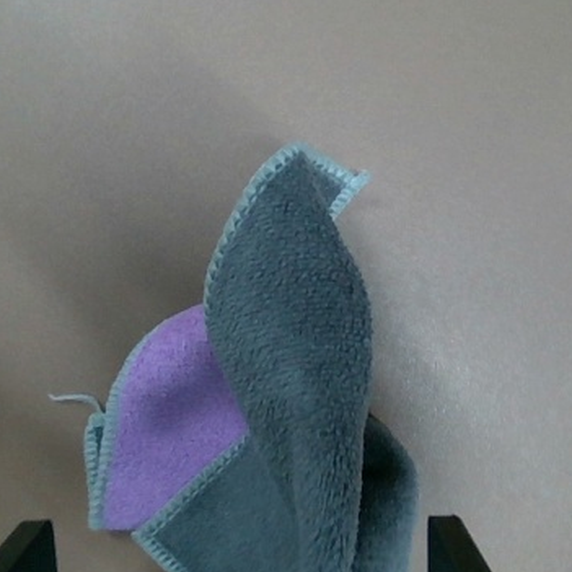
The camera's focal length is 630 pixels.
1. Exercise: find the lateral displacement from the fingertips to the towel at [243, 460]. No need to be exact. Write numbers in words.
Left: five millimetres.
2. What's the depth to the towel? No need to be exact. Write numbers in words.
Two hundred thirty-nine millimetres.
